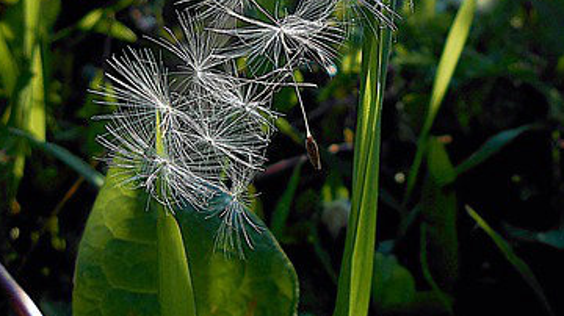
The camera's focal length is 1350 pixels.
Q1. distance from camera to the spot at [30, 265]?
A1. 235 millimetres.

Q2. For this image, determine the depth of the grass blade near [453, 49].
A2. 232 millimetres.

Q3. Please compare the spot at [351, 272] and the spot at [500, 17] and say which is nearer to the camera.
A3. The spot at [351, 272].

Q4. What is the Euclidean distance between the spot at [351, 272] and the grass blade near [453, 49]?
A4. 70 millimetres.

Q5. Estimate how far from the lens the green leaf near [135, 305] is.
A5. 186 millimetres.

